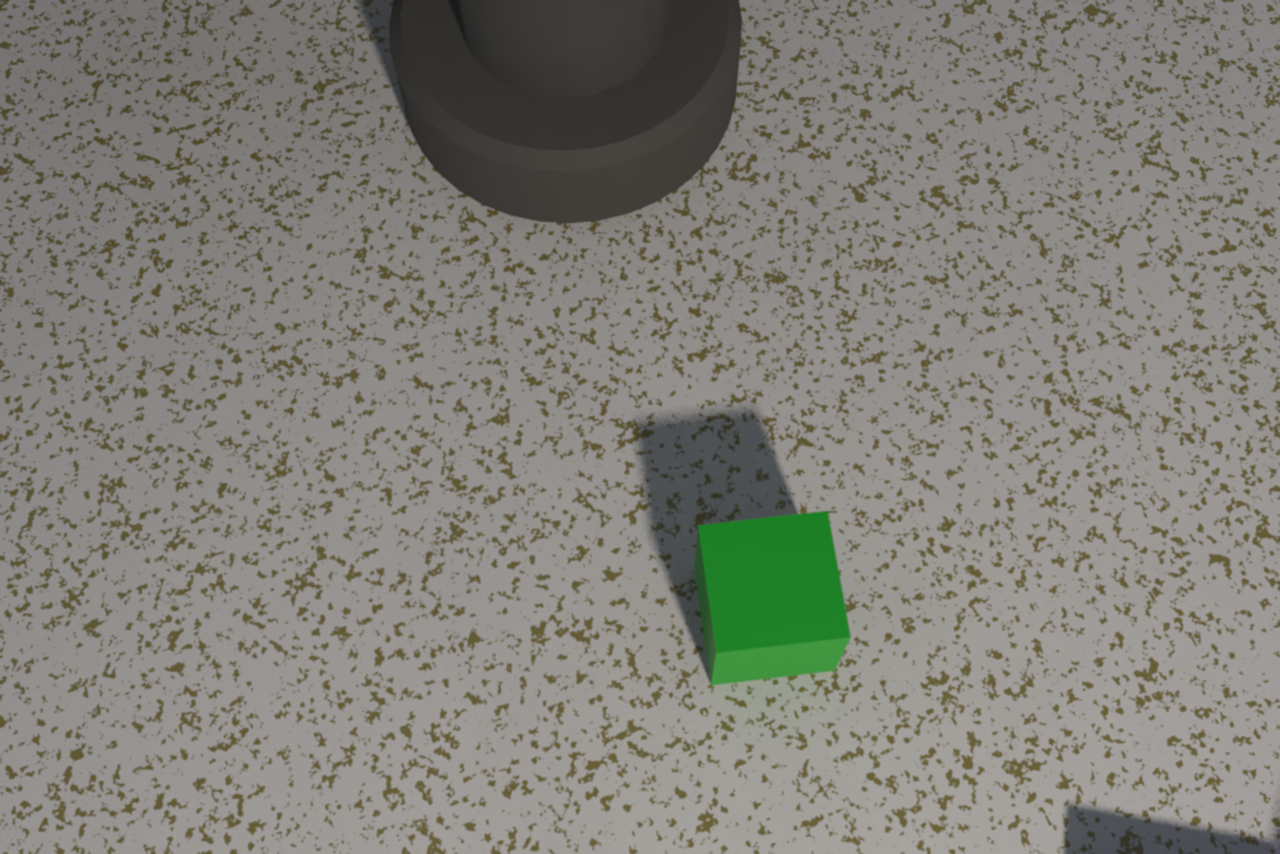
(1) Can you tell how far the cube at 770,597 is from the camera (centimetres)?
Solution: 34.7 cm
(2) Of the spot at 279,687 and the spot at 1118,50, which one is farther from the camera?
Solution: the spot at 1118,50
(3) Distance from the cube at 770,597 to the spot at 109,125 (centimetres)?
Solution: 25.3 cm
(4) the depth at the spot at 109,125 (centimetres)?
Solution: 44.1 cm
